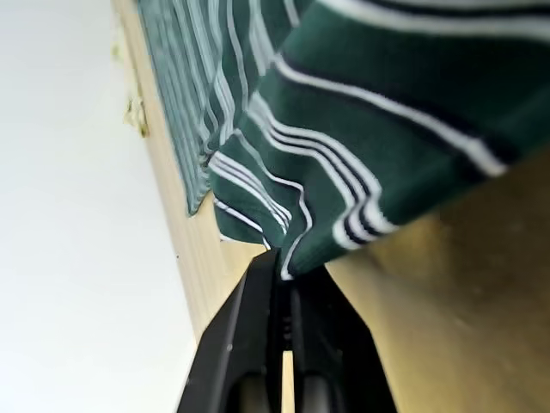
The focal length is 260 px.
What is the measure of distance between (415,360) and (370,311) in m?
0.019

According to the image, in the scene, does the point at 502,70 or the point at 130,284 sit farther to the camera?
the point at 130,284

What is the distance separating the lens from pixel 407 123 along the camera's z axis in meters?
0.066

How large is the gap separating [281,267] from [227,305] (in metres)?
0.019

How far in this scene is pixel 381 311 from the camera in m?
0.090

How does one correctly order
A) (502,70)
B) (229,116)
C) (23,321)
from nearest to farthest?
1. (502,70)
2. (229,116)
3. (23,321)

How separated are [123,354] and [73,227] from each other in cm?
29.5

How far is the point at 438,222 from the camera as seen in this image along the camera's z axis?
7.1cm

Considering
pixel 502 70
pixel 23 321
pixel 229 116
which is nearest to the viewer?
pixel 502 70

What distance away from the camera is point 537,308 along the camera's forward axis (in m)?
0.060

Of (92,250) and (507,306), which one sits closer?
(507,306)

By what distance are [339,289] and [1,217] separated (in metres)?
0.699

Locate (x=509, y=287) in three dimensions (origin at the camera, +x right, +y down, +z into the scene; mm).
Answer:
(54, 15, 61)

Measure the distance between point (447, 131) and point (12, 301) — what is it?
0.712 meters

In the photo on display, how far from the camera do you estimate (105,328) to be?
56.1cm

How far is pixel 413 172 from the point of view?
0.223 feet

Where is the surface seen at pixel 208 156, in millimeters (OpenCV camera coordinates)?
(-56, -53, 207)

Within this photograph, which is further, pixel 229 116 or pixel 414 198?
pixel 229 116

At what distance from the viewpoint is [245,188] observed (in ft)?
0.443

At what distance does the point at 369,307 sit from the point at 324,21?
90 millimetres

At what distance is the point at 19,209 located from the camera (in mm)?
512

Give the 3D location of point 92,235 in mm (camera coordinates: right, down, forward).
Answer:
(-409, 27, 571)

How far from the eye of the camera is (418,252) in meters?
0.076
